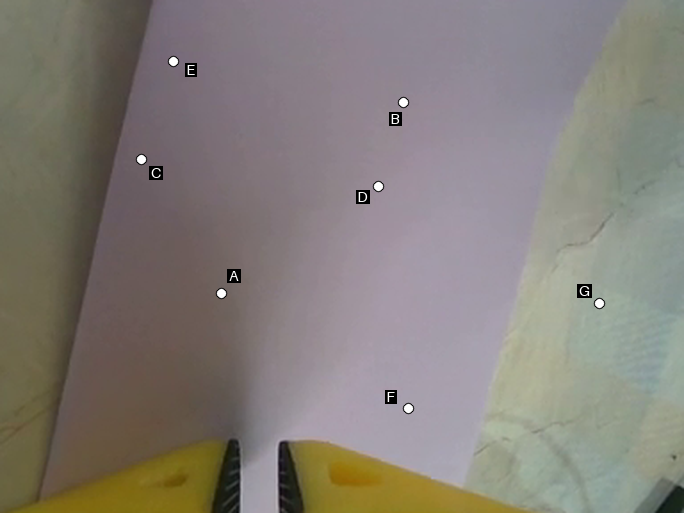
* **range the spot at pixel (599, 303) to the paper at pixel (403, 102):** 12.7 cm
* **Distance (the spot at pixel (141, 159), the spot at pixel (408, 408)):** 8.1 cm
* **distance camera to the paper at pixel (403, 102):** 9.6 cm
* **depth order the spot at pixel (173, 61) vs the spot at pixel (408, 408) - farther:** the spot at pixel (408, 408)
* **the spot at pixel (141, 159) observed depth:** 6.6 cm
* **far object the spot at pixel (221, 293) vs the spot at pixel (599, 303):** the spot at pixel (599, 303)
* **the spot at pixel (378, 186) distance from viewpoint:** 9.9 cm
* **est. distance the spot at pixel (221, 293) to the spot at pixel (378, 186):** 2.9 cm
